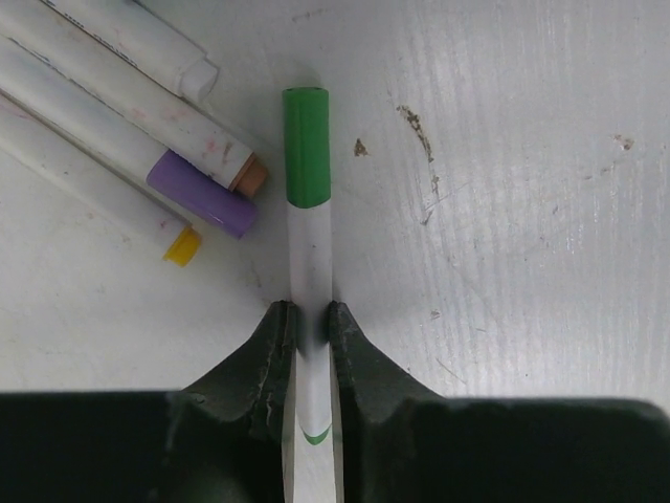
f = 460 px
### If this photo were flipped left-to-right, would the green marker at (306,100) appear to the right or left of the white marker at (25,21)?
left

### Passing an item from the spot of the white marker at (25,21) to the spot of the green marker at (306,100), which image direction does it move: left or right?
right

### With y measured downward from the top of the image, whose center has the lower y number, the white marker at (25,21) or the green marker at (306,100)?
the white marker

